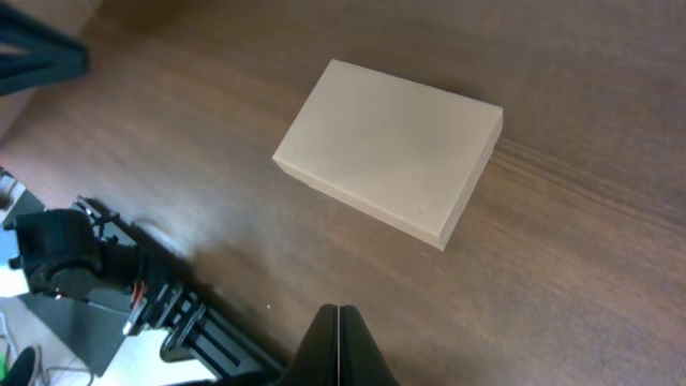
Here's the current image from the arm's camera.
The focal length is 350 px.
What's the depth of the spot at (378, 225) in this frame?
Estimated at 16.8 inches.

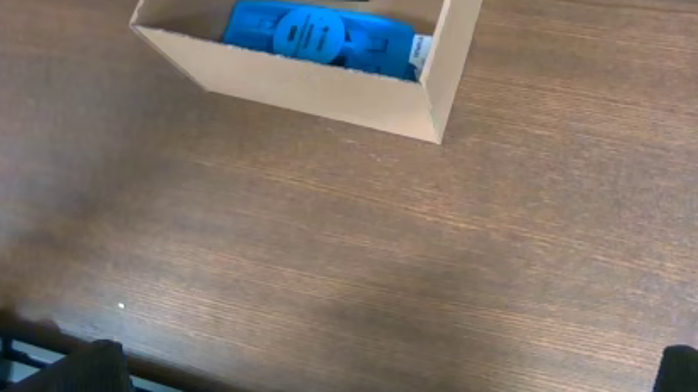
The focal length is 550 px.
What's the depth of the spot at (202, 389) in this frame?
Estimated at 15.3 inches.

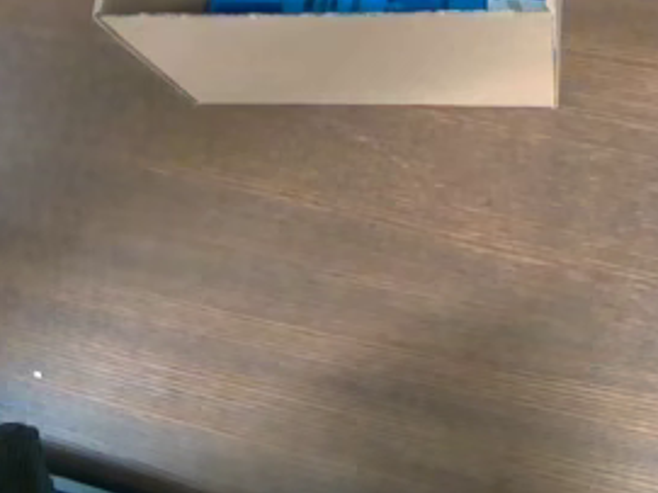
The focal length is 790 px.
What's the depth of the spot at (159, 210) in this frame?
Estimated at 16.8 inches.

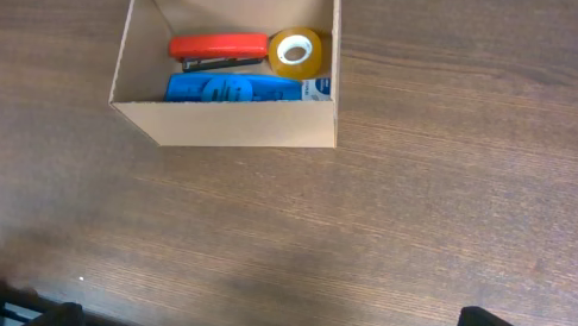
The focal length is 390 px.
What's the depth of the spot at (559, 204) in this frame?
Estimated at 13.8 inches.

